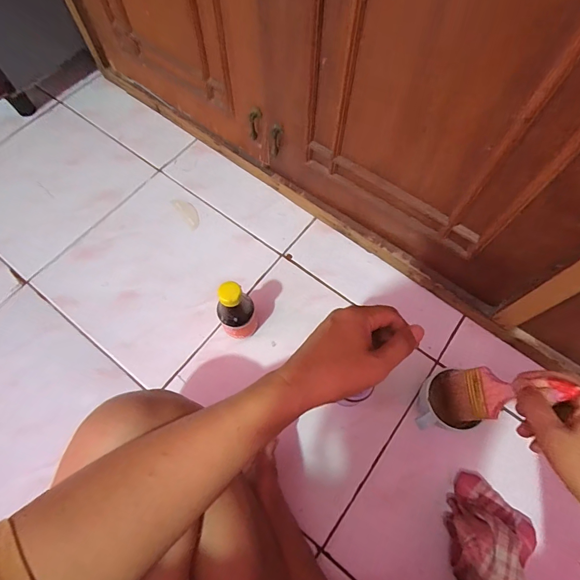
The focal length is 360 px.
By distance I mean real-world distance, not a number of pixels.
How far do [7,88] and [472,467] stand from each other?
1.026 m

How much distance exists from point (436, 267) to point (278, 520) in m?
0.406

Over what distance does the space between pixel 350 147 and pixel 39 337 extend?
0.547m

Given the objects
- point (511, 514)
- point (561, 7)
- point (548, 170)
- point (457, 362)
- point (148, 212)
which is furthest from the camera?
point (148, 212)

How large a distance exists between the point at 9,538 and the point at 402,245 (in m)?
0.542

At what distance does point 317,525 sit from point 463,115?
505 mm

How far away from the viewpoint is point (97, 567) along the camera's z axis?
23.0cm

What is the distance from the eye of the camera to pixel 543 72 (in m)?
0.290

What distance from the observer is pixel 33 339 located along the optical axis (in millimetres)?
559

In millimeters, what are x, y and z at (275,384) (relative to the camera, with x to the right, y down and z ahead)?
(-12, 75, 285)

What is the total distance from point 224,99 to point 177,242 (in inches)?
9.74

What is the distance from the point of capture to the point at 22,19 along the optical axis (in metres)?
0.710

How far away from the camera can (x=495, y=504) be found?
457 mm

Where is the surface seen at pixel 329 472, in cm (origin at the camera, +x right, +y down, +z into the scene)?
(5.3, 24.6, 48.4)

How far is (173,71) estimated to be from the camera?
0.639m

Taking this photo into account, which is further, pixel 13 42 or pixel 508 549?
pixel 13 42

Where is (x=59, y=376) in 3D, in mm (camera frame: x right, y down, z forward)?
(-341, 129, 532)

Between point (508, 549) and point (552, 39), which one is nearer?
point (552, 39)

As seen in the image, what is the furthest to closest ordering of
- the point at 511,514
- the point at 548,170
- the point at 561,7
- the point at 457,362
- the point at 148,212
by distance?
the point at 148,212 > the point at 457,362 > the point at 511,514 > the point at 548,170 > the point at 561,7

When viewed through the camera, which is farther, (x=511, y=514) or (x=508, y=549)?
(x=511, y=514)

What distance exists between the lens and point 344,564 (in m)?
0.446

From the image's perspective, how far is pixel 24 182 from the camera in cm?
66.2

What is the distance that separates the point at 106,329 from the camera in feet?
1.881
